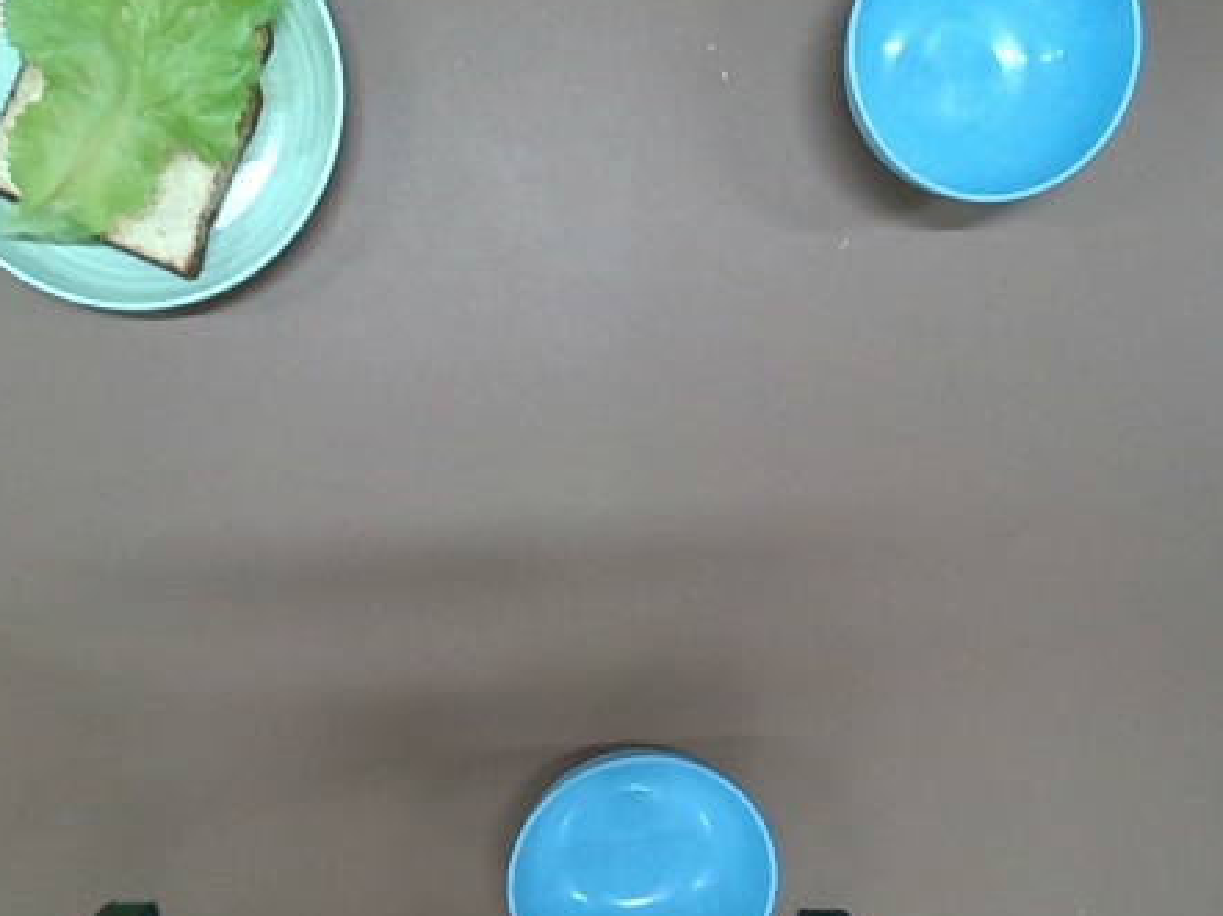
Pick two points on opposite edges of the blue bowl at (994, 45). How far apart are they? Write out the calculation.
Physical span ≈ 13.1 cm
Edge pixels: (848, 42), (1141, 42)
Apparent span = 1141 - 848 = 293 px
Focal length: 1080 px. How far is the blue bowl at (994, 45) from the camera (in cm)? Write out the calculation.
Distance from the camera = focal length · physical span / apparent span = 1080 · 13.1 / 293 = 48.3 cm
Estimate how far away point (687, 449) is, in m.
0.544
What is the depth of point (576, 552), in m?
0.551
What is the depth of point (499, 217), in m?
0.519
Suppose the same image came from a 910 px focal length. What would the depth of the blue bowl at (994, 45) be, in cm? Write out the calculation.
Distance from the camera = focal length · physical span / apparent span = 910 · 13.1 / 293 = 40.7 cm
